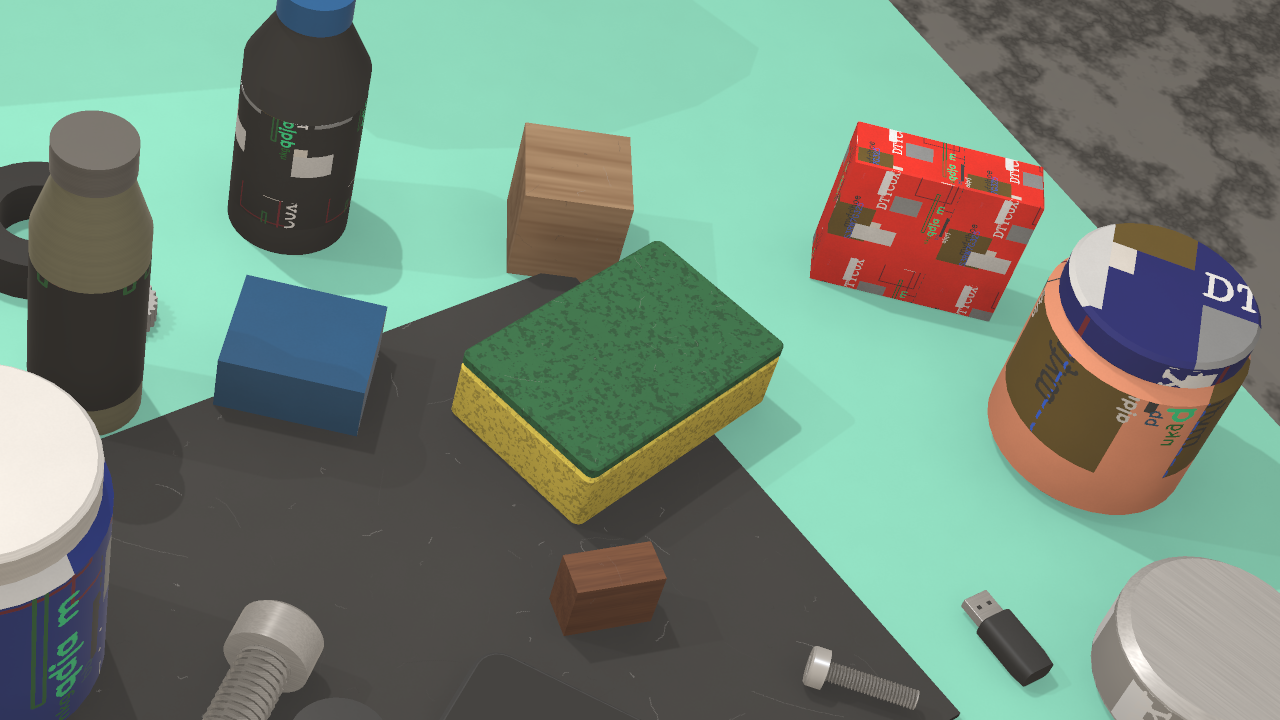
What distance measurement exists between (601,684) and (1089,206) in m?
1.746

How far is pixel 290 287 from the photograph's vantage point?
2.723ft

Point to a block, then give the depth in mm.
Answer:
(607, 588), 762 mm

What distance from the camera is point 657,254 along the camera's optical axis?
874mm

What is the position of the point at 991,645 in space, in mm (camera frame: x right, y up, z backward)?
(137, -111, -816)

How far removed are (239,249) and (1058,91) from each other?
181.7cm

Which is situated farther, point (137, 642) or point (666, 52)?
point (666, 52)

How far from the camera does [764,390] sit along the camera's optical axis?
871 mm

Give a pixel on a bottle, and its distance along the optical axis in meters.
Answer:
(91, 268), 0.729 meters

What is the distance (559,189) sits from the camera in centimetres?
87.7

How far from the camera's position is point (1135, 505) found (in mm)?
874

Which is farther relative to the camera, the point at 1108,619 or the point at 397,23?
the point at 397,23

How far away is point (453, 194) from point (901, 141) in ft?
0.648

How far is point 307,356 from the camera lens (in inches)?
31.80

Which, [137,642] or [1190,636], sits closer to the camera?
[137,642]

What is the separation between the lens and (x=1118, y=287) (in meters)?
0.836

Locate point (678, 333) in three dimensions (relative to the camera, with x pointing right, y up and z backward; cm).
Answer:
(1.5, 1.1, -84.6)

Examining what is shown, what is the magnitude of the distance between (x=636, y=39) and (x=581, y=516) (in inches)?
12.30

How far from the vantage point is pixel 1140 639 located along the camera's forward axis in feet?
2.606
